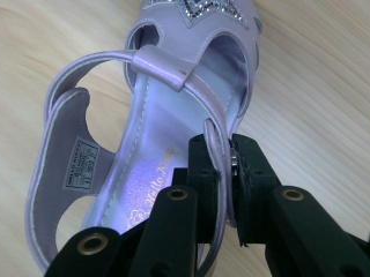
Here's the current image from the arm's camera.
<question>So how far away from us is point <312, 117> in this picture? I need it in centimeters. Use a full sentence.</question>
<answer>Measured from the camera, point <312, 117> is 16.1 centimeters away.</answer>
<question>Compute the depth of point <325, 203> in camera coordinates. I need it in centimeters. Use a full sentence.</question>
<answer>From the lens, point <325, 203> is about 15.5 centimeters away.</answer>
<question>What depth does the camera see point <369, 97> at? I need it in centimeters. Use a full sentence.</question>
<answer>In this image, the depth of point <369, 97> is roughly 15.9 centimeters.</answer>
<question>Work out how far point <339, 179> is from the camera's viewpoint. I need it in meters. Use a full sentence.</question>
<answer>In this image, the depth of point <339, 179> is roughly 0.155 meters.</answer>
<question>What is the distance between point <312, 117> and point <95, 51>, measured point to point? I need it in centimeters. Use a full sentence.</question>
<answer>The 3D distance between point <312, 117> and point <95, 51> comes to 15.4 centimeters.</answer>
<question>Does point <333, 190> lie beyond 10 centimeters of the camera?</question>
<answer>Yes.</answer>
